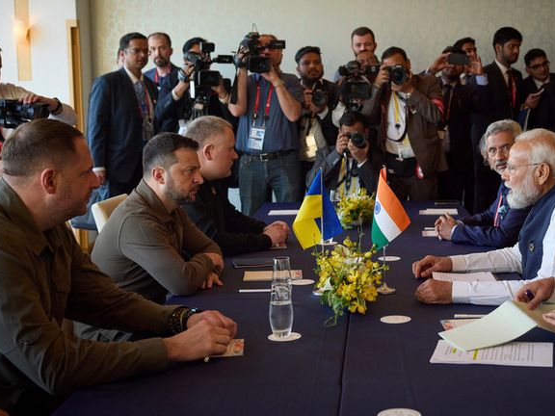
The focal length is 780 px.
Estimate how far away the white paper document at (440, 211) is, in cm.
500.4
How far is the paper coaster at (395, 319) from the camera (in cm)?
244.1
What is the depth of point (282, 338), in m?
2.25
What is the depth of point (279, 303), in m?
2.21
